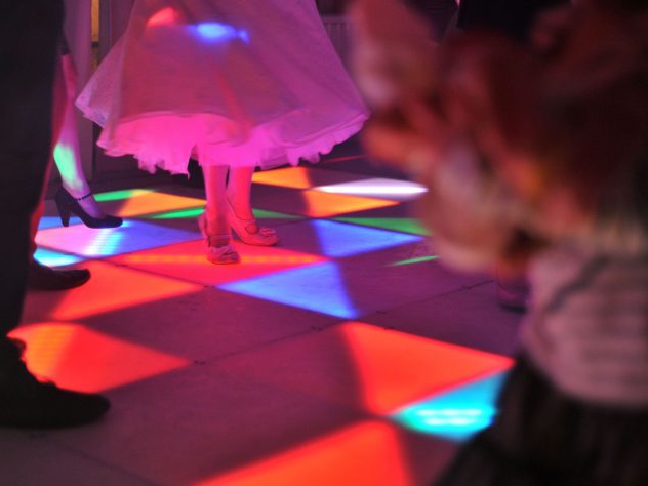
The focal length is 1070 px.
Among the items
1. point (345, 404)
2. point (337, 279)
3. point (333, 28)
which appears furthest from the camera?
point (333, 28)

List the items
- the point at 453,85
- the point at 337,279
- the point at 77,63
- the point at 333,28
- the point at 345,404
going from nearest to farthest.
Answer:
the point at 453,85 < the point at 345,404 < the point at 337,279 < the point at 77,63 < the point at 333,28

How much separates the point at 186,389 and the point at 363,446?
0.44 meters

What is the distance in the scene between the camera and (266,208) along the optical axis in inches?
158

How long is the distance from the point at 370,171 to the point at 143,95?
2.06m

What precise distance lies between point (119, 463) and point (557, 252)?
108cm

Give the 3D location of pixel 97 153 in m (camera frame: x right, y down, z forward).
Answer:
(-0.96, -0.38, 4.54)

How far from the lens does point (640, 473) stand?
0.86 metres

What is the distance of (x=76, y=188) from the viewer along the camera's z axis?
134 inches

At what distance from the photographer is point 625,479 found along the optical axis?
0.86 meters

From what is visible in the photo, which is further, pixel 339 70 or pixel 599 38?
pixel 339 70

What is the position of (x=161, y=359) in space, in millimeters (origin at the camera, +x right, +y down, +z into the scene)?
(-347, 249, 2289)

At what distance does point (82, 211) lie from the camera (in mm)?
3457

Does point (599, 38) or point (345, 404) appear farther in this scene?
point (345, 404)

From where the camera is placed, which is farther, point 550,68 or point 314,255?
point 314,255

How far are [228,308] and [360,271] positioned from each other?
517mm

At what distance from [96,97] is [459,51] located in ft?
8.39

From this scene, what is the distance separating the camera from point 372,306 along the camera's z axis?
8.83 ft

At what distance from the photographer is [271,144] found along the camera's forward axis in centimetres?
313

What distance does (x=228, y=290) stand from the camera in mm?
2837

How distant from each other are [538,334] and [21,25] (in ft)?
3.83

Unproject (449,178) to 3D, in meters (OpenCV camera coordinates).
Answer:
(0.10, -0.05, 0.81)

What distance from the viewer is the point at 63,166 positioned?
325 cm
